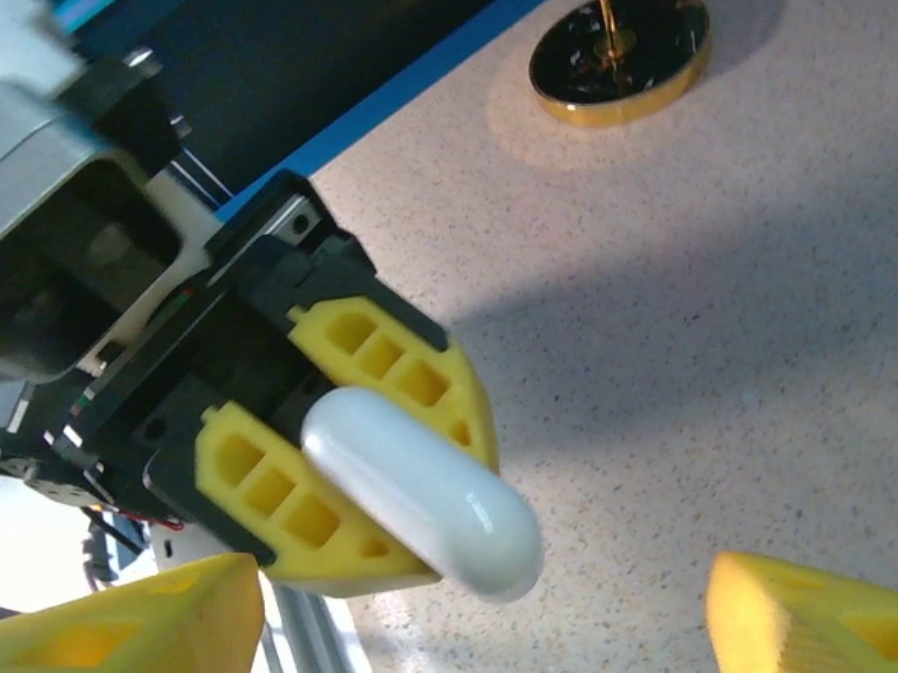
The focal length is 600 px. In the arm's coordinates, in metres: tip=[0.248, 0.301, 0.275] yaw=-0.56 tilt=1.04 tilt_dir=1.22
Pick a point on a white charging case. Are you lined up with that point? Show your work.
White charging case: pixel (423, 498)
Spot straight below the gripper: (531, 611)
Offset right in the picture ≈ -0.015 m
Offset up in the picture ≈ 0.018 m
Picture right, in the arm's axes = (cos(yaw), sin(yaw)) = (cos(-0.56), sin(-0.56)) = (0.847, -0.531)
Picture up, in the arm's axes = (-sin(yaw), cos(yaw)) = (0.531, 0.847)
Move = offset right × picture right + offset up × picture up = -0.015 × (0.847, -0.531) + 0.018 × (0.531, 0.847) = (-0.003, 0.023) m
Target = tip + move = (0.248, 0.301) + (-0.003, 0.023) = (0.245, 0.324) m
Distance to move = √((-0.003)² + 0.023²) = 0.023 m
Lined up (within 0.02 m)? 0.023 ≥ 0.02, so no
